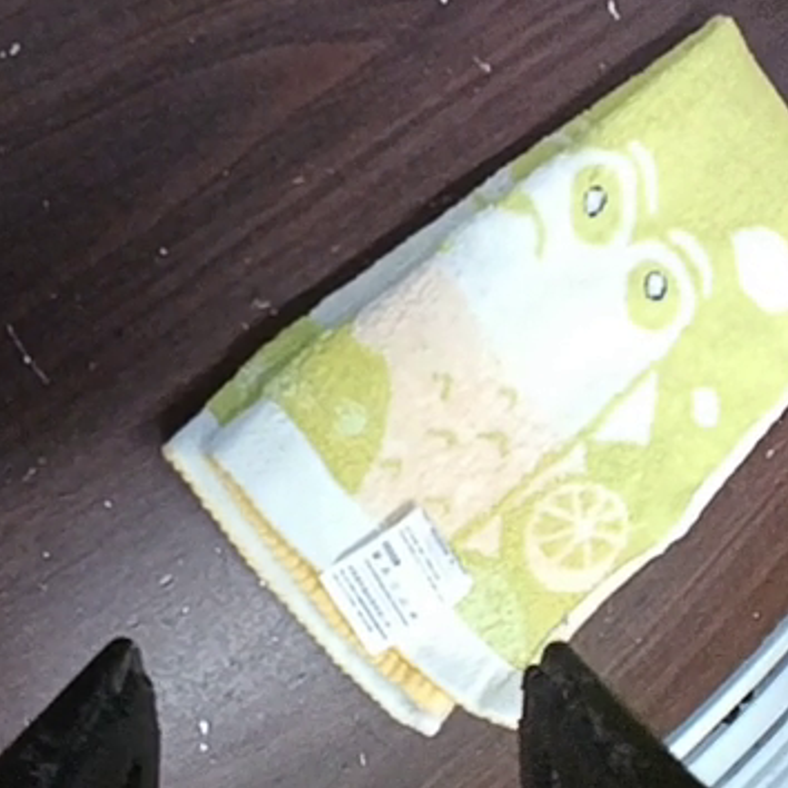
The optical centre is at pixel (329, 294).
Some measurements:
1. hey, could you tell me where the barcode tag is compared to the gripper's fingertips? i'd like x, y, z in millimetres, with the camera's axes being x forward, y right, z down.
(97, 19, 23)
